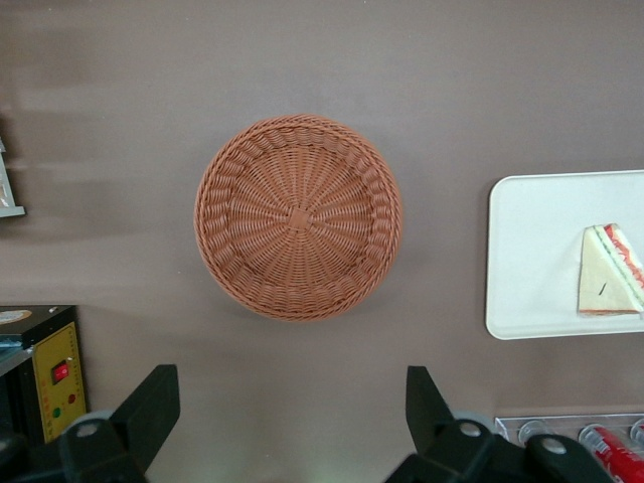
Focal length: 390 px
Who's farther from the camera here, the spot at pixel (120, 119) or the spot at pixel (341, 419)? Tell me briefly.
Answer: The spot at pixel (341, 419).
How far from the spot at pixel (120, 119) is the spot at pixel (341, 419) in centimeters? Round it. Tell me briefly.
Answer: That's roughly 60 centimetres.
Tell me if the spot at pixel (460, 248) is beyond 96 centimetres from the camera.
Answer: nope
